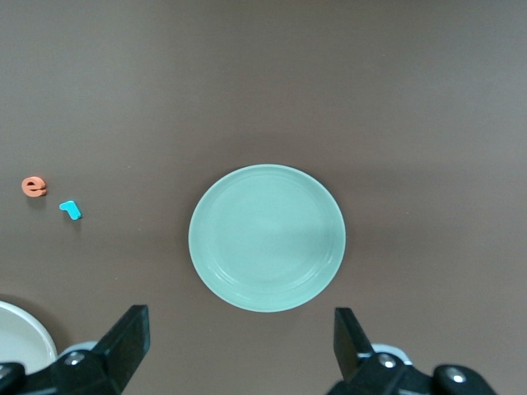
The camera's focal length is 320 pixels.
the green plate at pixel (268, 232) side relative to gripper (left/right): right
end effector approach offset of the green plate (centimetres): 26.1
